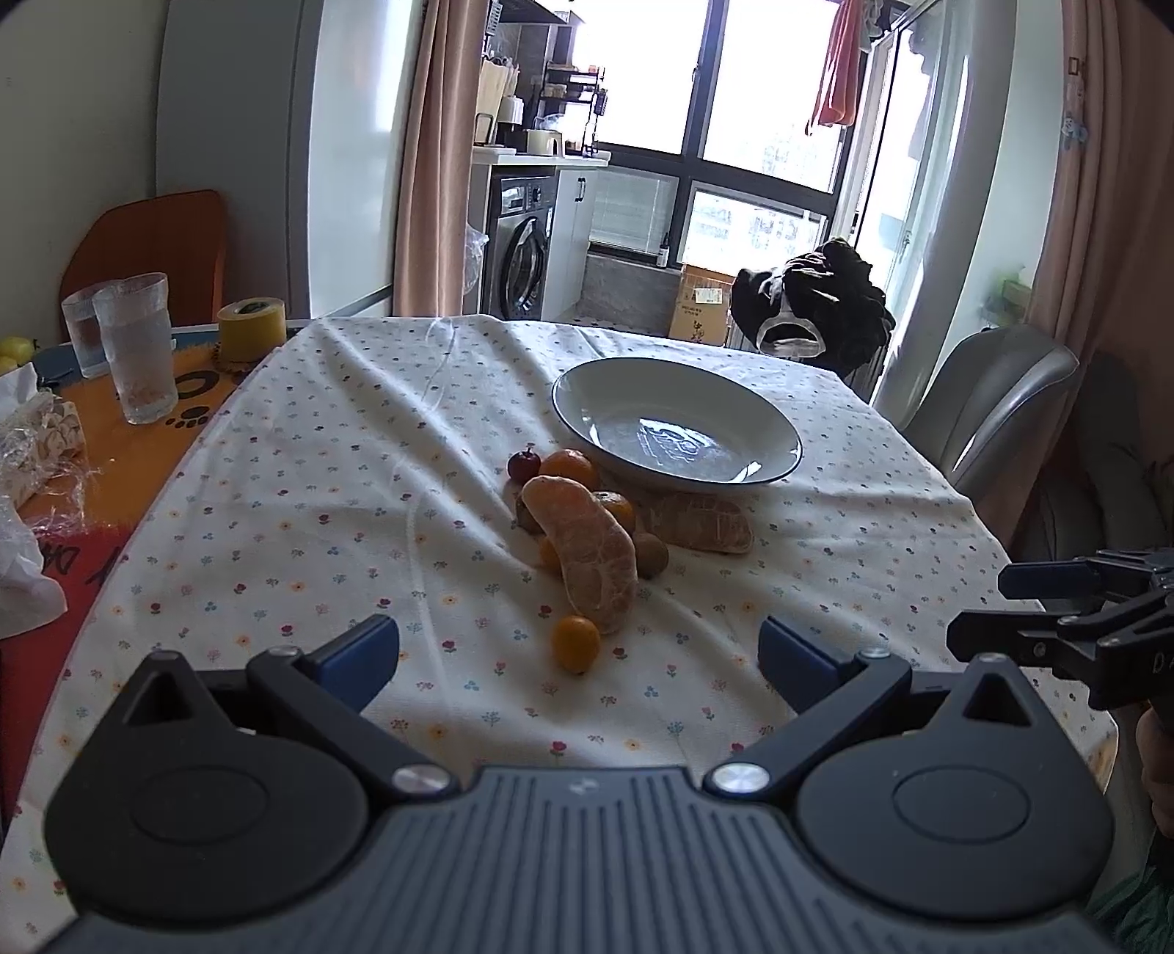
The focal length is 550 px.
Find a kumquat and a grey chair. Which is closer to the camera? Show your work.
Kumquat: pixel (576, 643), depth ~ 25.9 cm
Grey chair: pixel (1006, 410), depth ~ 81.9 cm
Compare the depths: 25.9 < 81.9
Closer: kumquat
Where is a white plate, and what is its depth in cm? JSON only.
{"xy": [588, 392], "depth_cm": 46.3}
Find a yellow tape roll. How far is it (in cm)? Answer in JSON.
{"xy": [252, 329], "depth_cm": 48.0}
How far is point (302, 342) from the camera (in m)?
0.52
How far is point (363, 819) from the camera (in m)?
0.05
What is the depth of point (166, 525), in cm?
27.9
